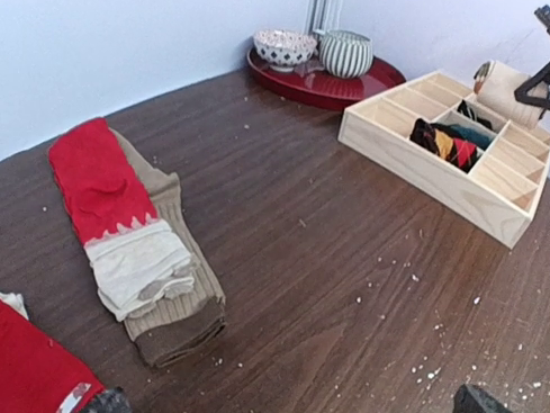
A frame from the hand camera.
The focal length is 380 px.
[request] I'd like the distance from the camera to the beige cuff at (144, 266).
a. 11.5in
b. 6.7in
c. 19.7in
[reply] a. 11.5in
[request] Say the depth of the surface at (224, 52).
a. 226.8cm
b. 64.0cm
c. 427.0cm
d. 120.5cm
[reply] b. 64.0cm
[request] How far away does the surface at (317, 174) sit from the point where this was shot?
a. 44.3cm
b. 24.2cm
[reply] a. 44.3cm
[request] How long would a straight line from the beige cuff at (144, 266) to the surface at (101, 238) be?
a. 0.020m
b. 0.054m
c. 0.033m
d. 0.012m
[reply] b. 0.054m
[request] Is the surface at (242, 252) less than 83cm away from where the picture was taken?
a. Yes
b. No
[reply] a. Yes
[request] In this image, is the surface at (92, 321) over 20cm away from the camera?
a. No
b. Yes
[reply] b. Yes
